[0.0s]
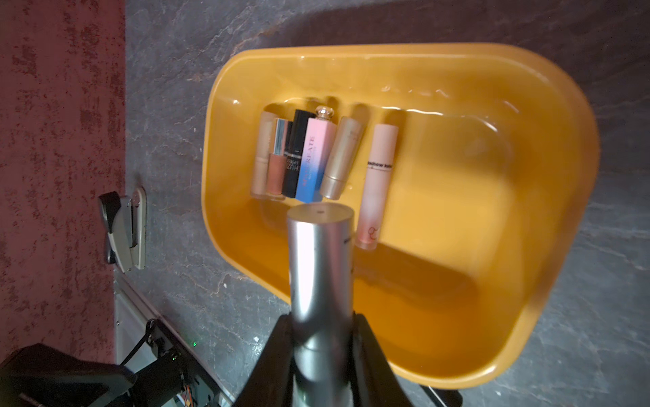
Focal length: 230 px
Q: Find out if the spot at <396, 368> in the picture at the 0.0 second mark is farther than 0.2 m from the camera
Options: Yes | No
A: No
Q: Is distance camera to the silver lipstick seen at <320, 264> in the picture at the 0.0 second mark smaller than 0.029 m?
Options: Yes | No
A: No
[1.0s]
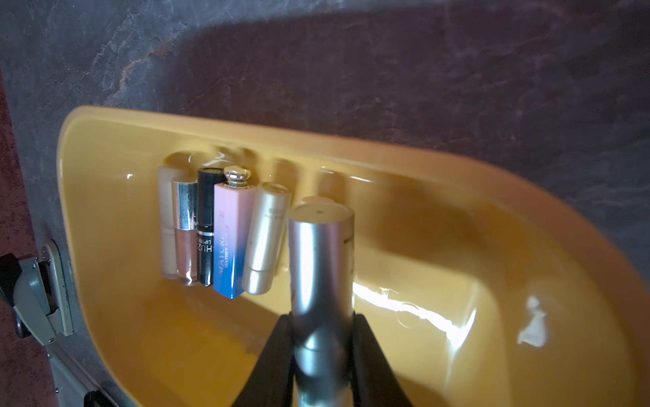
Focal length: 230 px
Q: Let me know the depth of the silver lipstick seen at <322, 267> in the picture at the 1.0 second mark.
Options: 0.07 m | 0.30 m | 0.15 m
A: 0.07 m
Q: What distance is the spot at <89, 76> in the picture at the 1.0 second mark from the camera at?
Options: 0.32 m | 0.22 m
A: 0.22 m
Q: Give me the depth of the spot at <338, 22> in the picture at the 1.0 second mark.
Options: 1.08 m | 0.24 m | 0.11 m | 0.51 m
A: 0.11 m
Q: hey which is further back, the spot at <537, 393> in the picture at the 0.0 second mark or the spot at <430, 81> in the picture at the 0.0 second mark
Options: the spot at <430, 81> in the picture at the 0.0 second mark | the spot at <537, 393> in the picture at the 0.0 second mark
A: the spot at <537, 393> in the picture at the 0.0 second mark
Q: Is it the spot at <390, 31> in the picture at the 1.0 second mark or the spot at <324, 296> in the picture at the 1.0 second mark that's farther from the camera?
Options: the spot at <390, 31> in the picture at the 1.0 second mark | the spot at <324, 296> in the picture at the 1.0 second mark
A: the spot at <390, 31> in the picture at the 1.0 second mark
